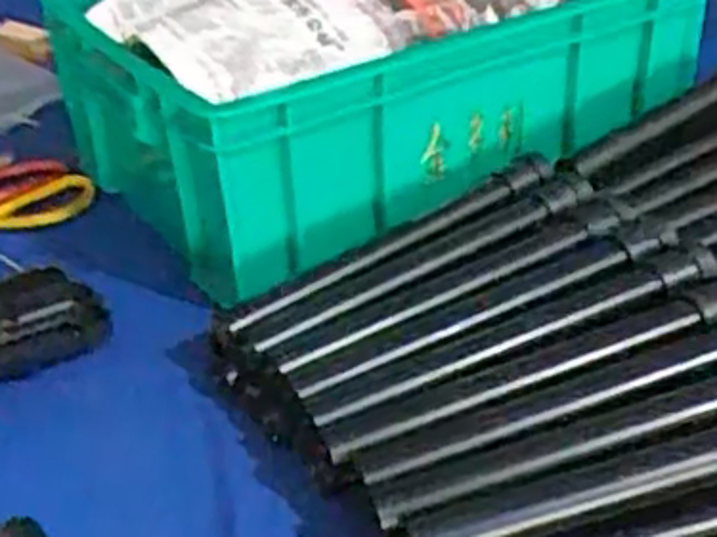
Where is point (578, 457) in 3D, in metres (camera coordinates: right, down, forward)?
(0.101, 0.087, 0.516)

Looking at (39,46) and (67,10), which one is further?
(39,46)

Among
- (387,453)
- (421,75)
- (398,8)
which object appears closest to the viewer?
(387,453)

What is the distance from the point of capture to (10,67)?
41.45 inches

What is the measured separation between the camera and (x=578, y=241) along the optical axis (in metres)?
0.67

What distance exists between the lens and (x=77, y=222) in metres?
0.81

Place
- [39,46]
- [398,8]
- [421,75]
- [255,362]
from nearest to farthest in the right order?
[255,362]
[421,75]
[398,8]
[39,46]

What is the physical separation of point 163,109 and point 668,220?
30.7 cm

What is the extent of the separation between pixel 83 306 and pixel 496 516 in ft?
1.07

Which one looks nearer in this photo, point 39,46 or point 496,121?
point 496,121

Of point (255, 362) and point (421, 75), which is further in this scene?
point (421, 75)

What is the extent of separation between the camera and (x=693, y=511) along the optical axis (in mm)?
498

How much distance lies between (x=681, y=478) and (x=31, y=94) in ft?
2.33

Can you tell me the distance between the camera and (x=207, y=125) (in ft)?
2.07

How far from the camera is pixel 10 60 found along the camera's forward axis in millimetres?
1060

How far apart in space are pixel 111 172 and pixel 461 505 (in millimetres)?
474

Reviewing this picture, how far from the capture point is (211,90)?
2.205 ft

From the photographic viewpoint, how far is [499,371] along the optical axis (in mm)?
570

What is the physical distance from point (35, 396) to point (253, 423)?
5.31 inches

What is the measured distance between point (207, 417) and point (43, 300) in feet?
0.54

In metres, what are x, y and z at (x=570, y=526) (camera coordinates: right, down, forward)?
(0.094, 0.114, 0.493)

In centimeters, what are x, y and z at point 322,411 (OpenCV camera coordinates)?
(-1.8, 7.3, 56.9)

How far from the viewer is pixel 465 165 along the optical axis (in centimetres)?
75.6
